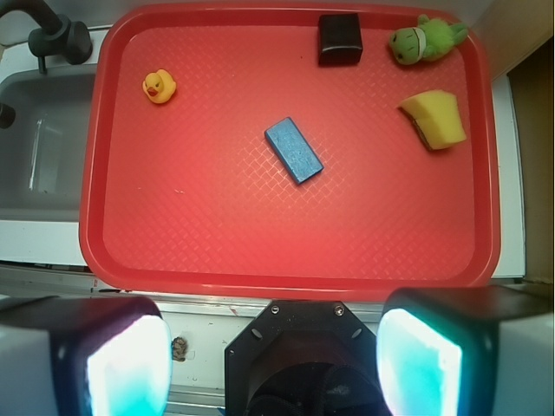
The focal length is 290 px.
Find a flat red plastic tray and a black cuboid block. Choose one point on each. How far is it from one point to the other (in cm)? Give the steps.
Flat red plastic tray: pixel (286, 251), depth ≈ 28.0 cm
Black cuboid block: pixel (339, 38), depth ≈ 27.6 cm
Offset across the image ≈ 21.8 cm
Depth offset = 28.0 − 27.6 = 0.4 cm
Total distance = √(offset across the image² + depth offset²) = √(21.8² + 0.4²) = 21.8 cm
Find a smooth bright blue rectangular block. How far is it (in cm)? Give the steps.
Position in the image: (294, 151)
Edge pixels: (276, 124), (311, 177)
Apparent size = √((311 − 276)² + (177 − 124)²) = 64 px
Real size ≈ 6.1 cm
Depth = focal length × real size / apparent size = 290 × 6.1 / 64 = 27.6 cm
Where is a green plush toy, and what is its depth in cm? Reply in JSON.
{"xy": [424, 39], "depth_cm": 26.6}
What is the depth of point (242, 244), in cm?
28.2
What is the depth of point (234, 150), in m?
0.291
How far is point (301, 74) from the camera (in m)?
0.295
